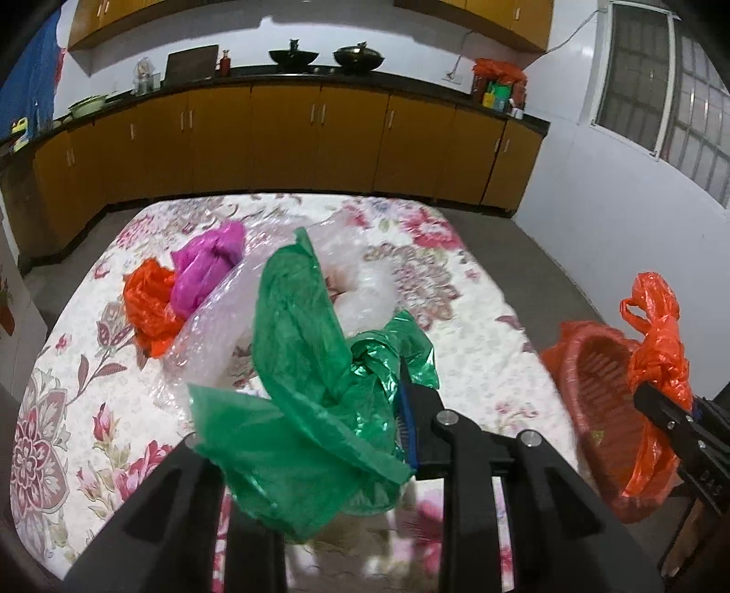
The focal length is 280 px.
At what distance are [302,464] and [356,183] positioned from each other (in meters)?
1.708

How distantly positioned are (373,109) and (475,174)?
80.7 cm

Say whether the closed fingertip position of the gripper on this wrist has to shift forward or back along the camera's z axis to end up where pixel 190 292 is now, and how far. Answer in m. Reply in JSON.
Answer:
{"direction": "forward", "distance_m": 0.038}

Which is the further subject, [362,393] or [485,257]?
[485,257]

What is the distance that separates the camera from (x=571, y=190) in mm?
1330

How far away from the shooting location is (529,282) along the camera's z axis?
1.311 meters

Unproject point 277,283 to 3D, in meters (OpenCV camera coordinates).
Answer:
(-0.025, -0.004, 0.079)

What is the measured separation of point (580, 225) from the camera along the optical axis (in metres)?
1.299

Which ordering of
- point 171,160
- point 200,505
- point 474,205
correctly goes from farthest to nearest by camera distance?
point 474,205
point 171,160
point 200,505

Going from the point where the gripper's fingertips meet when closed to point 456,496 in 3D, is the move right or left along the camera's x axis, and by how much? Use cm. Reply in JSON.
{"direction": "right", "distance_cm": 2.1}

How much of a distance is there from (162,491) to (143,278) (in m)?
0.186

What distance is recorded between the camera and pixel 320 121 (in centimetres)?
129.7

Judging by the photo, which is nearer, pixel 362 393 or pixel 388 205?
pixel 362 393

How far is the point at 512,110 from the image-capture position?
1.507 meters

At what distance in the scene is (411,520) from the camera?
0.133 metres

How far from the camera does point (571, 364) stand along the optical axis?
9.55 inches

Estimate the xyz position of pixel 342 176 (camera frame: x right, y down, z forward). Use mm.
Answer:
(-123, -721, 1552)

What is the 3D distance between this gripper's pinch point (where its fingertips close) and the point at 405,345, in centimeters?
2.4

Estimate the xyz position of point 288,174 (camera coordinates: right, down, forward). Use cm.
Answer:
(-43.4, -71.8, 148.0)

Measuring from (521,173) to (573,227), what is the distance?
0.575 meters

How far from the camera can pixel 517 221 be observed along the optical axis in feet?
6.246

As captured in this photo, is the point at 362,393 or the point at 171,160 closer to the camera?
the point at 362,393

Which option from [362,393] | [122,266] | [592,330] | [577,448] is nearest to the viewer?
[362,393]

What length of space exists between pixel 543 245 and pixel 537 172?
21.69 inches

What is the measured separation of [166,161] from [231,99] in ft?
1.770

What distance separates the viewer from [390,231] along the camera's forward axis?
1.288 feet

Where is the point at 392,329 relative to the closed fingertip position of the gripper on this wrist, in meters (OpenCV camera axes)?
(0.015, -0.019, 0.009)
